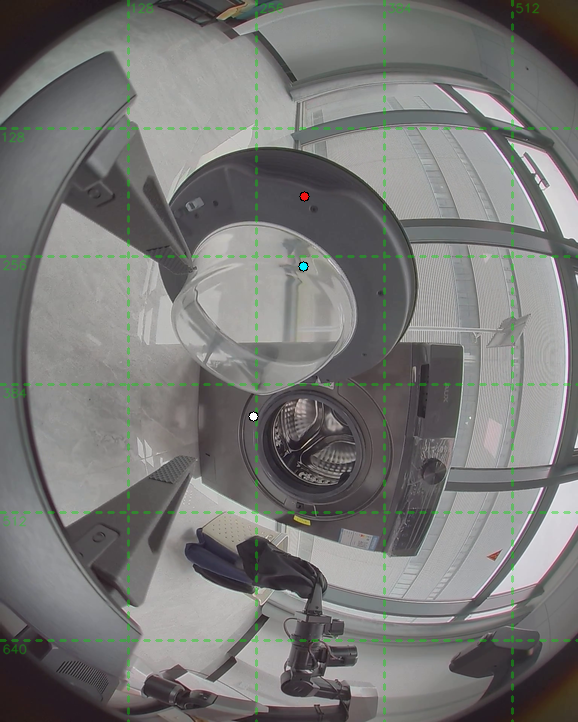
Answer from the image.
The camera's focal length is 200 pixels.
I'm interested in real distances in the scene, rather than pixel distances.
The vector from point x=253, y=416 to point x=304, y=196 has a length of 56.7 cm.
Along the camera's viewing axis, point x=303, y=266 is 23.0 cm out.
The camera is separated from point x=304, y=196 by 16.5 cm.
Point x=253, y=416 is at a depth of 59.5 cm.
